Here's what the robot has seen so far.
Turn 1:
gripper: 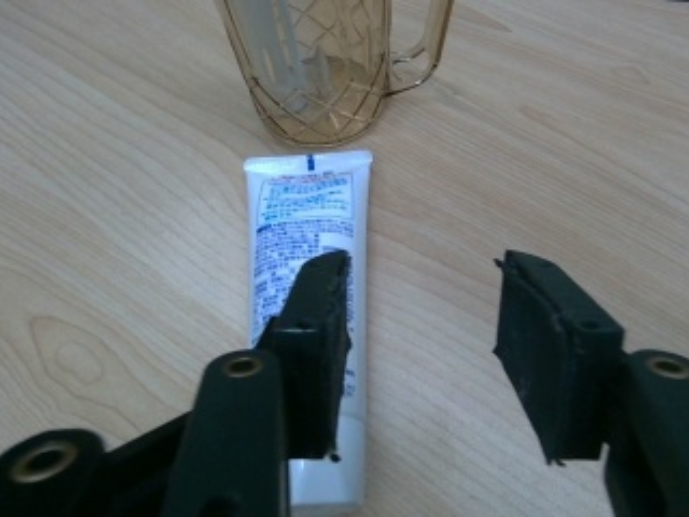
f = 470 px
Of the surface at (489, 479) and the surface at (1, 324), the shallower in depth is the surface at (489, 479).
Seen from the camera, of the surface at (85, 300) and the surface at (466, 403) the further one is the surface at (85, 300).
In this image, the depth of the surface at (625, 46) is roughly 25.6 cm.
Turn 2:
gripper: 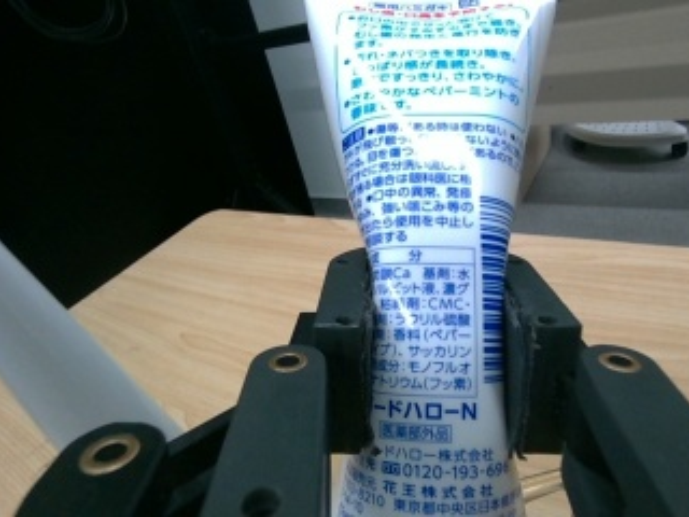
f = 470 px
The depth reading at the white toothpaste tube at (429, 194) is 8.5 cm.
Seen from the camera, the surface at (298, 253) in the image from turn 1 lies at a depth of 18.9 cm.
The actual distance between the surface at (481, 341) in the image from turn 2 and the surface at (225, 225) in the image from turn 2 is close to 49.0 cm.
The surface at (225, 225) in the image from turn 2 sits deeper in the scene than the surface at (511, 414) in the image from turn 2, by 46.3 cm.
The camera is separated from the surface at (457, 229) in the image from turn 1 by 21.1 cm.
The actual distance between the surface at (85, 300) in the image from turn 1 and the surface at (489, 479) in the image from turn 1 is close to 18.3 cm.
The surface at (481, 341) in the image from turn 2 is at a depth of 8.1 cm.
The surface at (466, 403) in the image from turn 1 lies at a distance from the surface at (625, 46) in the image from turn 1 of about 22.7 cm.
